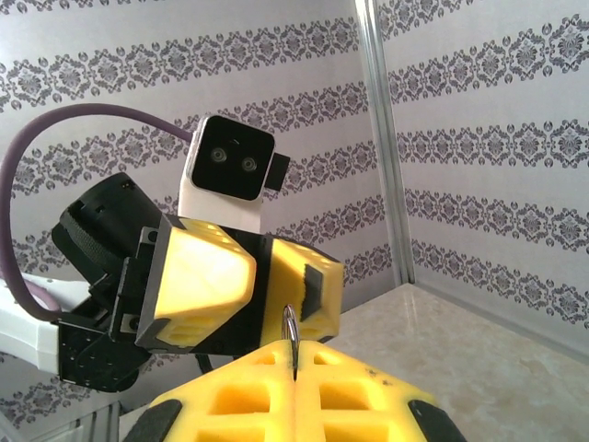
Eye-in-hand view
By my estimate, the spot at pixel <424, 131> is 0.771 meters from the camera.
Measured from the camera, the farther of the spot at pixel <478, 318> and the spot at pixel <549, 342> is the spot at pixel <478, 318>.
Along the camera's viewing axis, the spot at pixel <110, 223> is 0.240 meters out.
